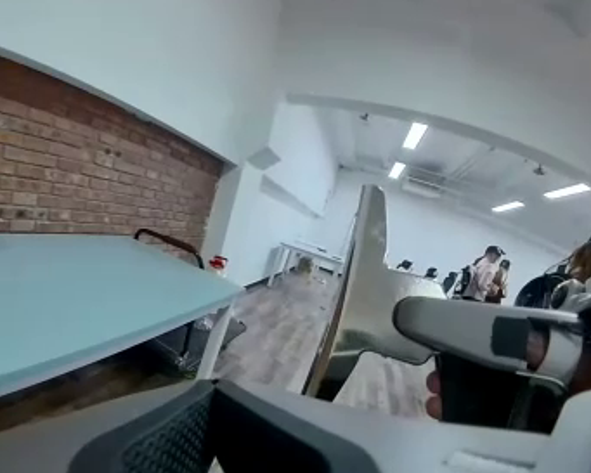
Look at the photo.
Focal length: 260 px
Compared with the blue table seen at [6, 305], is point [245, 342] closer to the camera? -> no
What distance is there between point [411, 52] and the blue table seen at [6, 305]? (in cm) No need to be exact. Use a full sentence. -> The estimated distance from the blue table seen at [6, 305] to point [411, 52] is 266 cm.
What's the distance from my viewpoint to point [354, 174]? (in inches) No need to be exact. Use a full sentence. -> In this image, the depth of point [354, 174] is roughly 246 in.
